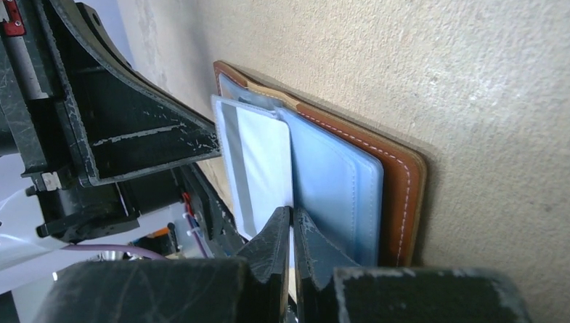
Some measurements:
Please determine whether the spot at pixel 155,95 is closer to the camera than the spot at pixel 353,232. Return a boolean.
False
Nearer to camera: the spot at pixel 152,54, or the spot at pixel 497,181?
The spot at pixel 497,181
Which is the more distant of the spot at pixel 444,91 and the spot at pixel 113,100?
The spot at pixel 113,100
